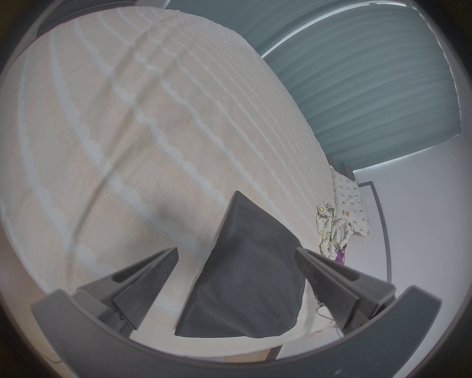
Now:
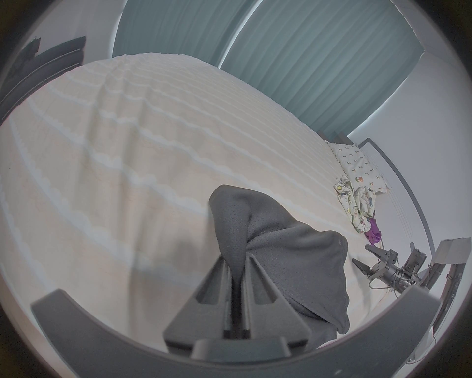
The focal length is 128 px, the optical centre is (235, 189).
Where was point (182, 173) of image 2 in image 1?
[180, 127]
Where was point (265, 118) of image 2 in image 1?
[280, 118]
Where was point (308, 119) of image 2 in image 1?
[324, 140]
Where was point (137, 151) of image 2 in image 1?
[150, 96]
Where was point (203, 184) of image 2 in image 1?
[193, 143]
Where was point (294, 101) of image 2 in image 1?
[318, 117]
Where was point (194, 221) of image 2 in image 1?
[171, 168]
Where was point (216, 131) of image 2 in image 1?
[226, 108]
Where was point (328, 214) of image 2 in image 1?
[299, 225]
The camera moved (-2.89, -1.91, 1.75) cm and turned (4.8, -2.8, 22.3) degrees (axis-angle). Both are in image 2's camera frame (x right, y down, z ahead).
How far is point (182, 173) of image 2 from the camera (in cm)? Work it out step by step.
Match in image 1: (180, 127)
Lens distortion: too large to triangulate
Depth ≈ 15.9 cm
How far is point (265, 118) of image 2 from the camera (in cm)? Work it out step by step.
Match in image 1: (280, 118)
Lens distortion: too large to triangulate
Depth ≈ 47.3 cm
